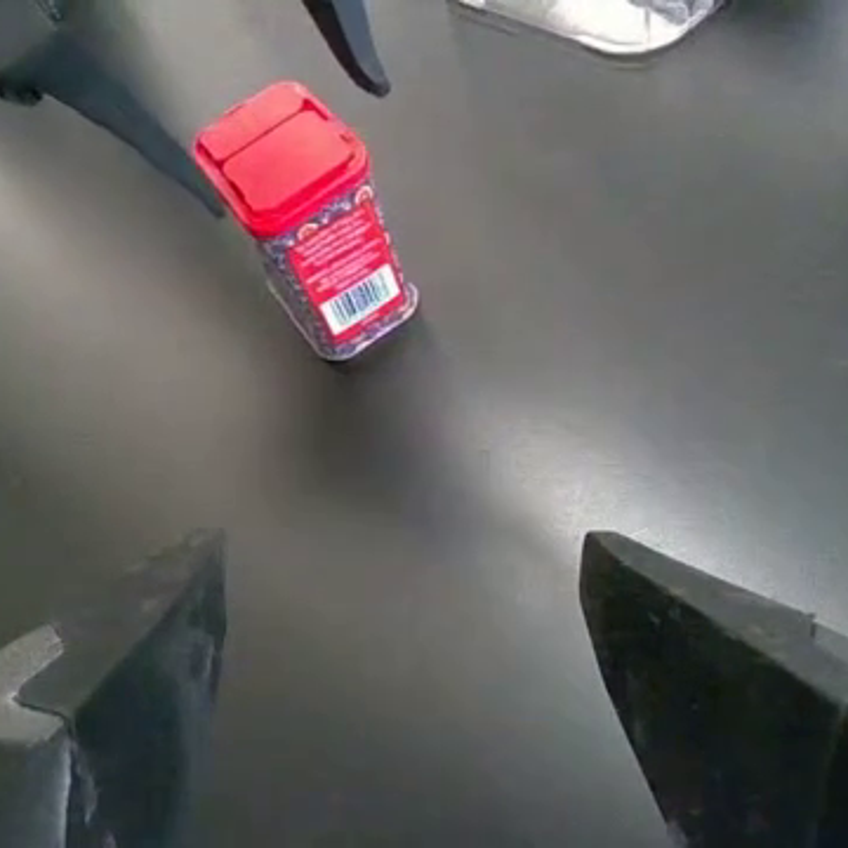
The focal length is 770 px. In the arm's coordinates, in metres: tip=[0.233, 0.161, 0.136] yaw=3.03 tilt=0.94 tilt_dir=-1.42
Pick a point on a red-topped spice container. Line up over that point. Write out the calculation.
Red-topped spice container: at (283, 156)
Spot straight below the gripper: (535, 726)
Error right in the image ≈ -0.053 m
Error up in the image ≈ 0.172 m
Image right, in the arm's axes = (cos(yaw), sin(yaw)) = (cos(3.03), sin(3.03)) = (-0.994, 0.111)
Image up, in the arm's axes = (-sin(yaw), cos(yaw)) = (-0.111, -0.994)
Move = error right · image right + error up · image up = -0.053 · (-0.994, 0.111) + 0.172 · (-0.111, -0.994) = (0.034, -0.177) m
New position = tip + move = (0.233, 0.161) + (0.034, -0.177) = (0.267, -0.016) m
Distance to move = √(0.034² + (-0.177)²) = 0.180 m
Lined up already (within 0.02 m)? 0.180 ≥ 0.02, so no
